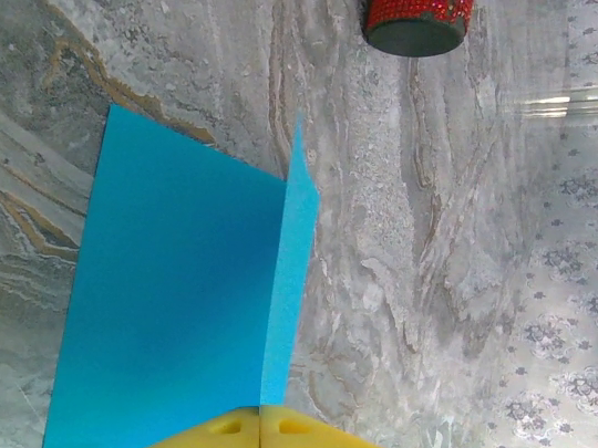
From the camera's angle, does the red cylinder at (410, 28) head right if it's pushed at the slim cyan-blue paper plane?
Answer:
No.
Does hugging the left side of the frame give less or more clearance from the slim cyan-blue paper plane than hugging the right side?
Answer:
Less.
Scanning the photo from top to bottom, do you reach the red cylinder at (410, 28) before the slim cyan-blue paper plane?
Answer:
Yes.
